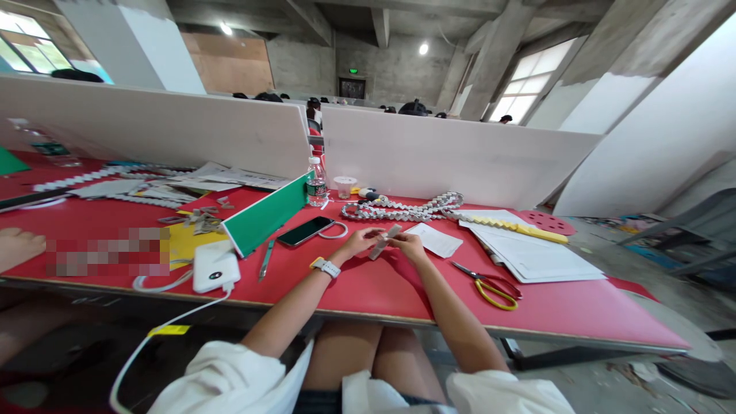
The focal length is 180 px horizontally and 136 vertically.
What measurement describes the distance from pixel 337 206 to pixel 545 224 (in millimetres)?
1385

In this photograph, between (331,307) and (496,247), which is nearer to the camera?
(331,307)

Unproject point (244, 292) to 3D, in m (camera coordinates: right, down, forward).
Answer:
(-0.253, 0.222, 0.358)

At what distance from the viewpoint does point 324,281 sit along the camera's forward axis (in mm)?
349

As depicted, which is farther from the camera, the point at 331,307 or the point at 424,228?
the point at 424,228

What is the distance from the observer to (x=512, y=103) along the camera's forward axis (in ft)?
14.242

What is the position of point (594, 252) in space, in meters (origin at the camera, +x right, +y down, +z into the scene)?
(2.153, 0.567, 1.741)

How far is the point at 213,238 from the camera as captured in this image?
1.565 feet

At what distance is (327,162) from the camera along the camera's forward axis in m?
0.719

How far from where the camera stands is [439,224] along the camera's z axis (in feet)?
2.038

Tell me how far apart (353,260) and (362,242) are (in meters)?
0.079

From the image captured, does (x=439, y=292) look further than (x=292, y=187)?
No

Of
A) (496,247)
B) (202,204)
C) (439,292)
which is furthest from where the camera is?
(202,204)

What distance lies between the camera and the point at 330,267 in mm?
364

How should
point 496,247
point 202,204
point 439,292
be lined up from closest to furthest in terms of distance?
point 439,292 < point 496,247 < point 202,204

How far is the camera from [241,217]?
0.376 metres

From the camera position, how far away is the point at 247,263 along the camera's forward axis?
0.418 metres

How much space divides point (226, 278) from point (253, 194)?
418mm

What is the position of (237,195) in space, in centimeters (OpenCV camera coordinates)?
(-47.7, -6.2, 64.3)

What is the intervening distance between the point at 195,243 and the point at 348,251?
0.402m

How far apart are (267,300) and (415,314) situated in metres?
0.289

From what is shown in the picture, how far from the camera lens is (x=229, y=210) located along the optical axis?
0.569m

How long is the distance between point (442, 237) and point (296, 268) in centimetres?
41.7
